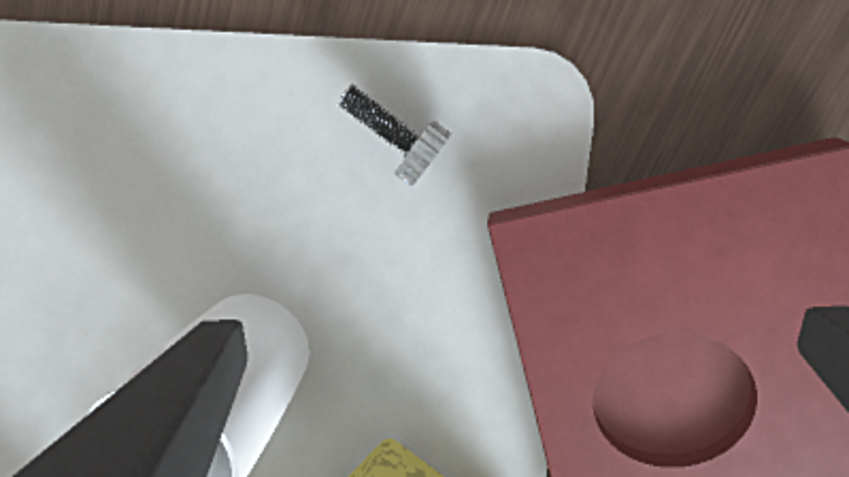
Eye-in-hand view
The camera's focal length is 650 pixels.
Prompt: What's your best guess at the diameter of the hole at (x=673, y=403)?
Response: 0.04 m

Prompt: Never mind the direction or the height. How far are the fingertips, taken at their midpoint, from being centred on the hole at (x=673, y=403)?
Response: 0.05 m

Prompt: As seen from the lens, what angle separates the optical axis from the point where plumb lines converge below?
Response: 21 deg

